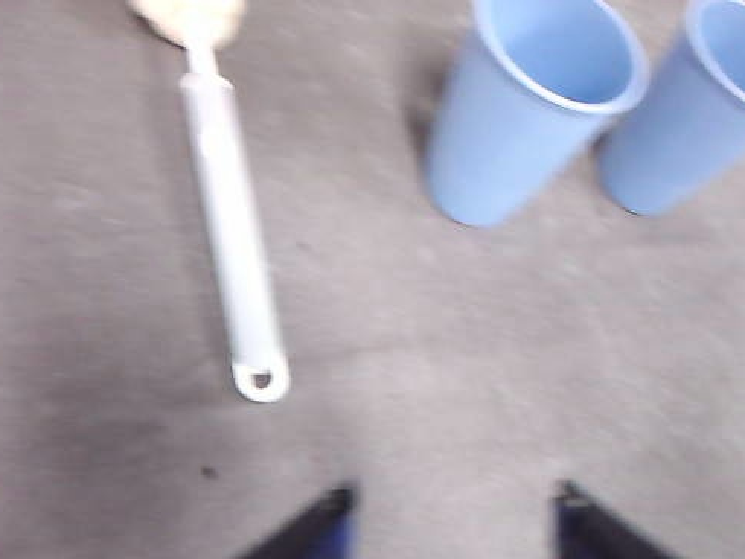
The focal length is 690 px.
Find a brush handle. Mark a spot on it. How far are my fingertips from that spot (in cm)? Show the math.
Where the fingertips would meet: pixel (453, 506), depth ≈ 13.3 cm
Brush handle: pixel (230, 214), depth ≈ 31.1 cm
Ahead = object depth - fingertip depth = 31.1 - 13.3 = 17.8 cm
Right of the fingertips ≈ -10.0 cm
Down from the fingertips ≈ -9.6 cm
Total distance = √(ahead² + right² + down²) = √(17.8² + (-10.0)² + (-9.6)²) = 22.6 cm
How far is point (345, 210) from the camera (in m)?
0.358
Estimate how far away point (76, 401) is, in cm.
27.1
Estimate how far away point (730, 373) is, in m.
0.409
